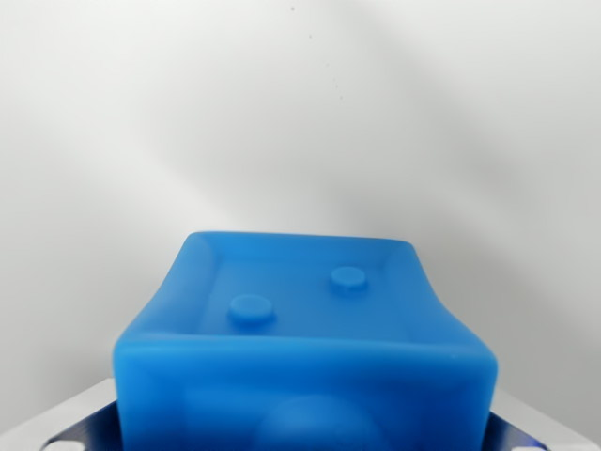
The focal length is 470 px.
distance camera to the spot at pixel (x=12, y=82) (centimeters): 10.3
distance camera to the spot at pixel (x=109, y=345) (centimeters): 12.2
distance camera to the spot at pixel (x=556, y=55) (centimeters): 10.3
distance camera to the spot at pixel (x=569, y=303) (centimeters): 12.0
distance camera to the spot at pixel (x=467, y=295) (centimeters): 11.9
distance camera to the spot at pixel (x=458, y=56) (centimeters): 10.3
